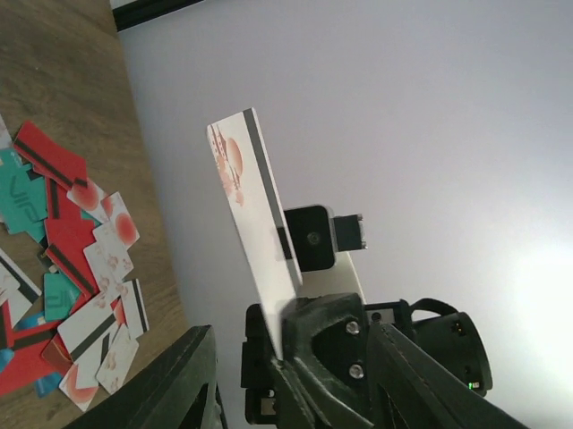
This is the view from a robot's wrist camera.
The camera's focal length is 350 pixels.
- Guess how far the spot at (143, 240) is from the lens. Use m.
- Somewhere near 0.609 m.
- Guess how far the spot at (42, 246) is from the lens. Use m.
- Somewhere near 0.410 m.
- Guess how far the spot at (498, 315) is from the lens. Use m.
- Somewhere near 0.664 m.
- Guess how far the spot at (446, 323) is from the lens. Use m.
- Somewhere near 0.259 m.
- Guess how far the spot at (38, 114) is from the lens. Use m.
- Somewhere near 0.449 m.
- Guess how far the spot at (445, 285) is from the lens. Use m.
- Somewhere near 0.673 m.
